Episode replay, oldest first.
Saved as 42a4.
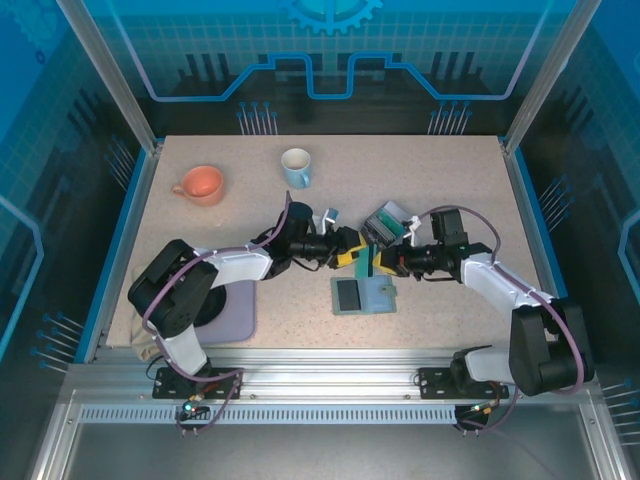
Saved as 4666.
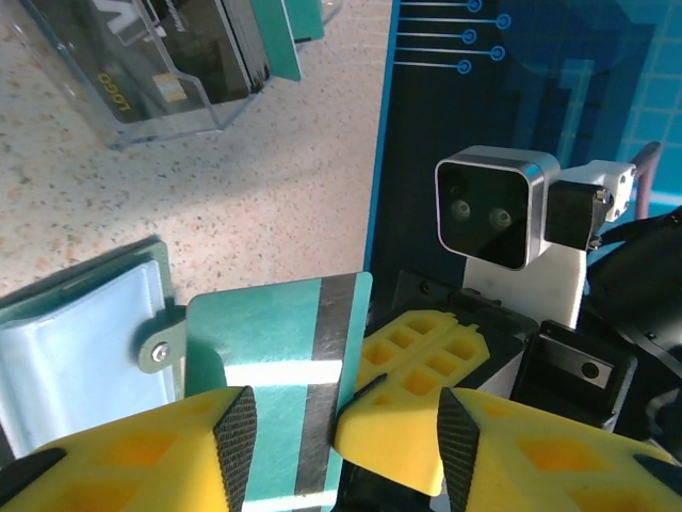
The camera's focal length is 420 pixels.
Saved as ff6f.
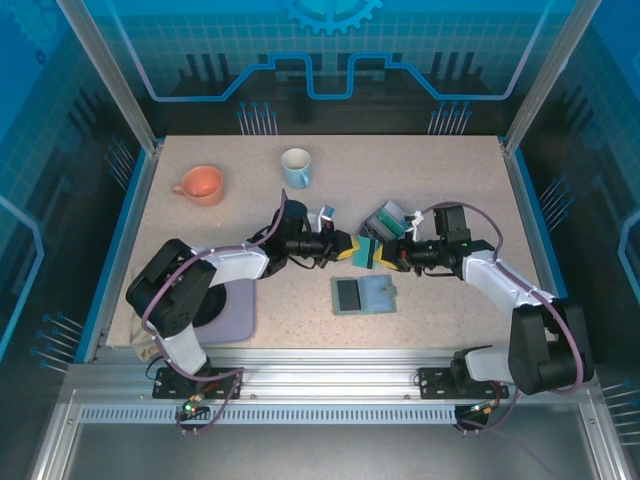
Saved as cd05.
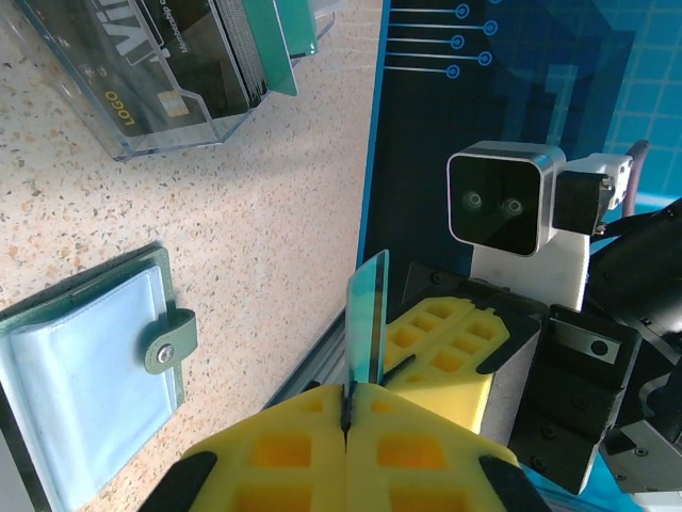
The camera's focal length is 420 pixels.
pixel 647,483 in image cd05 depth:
0.237 metres.
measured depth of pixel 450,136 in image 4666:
0.582 metres.
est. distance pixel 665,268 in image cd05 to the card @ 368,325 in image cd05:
0.178 metres.
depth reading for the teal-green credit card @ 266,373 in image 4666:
0.105 metres.
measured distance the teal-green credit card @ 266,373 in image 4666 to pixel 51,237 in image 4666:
0.110 metres.
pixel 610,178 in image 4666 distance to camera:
0.155 metres.
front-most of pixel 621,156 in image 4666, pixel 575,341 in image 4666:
Pixel 575,341 in image 4666.
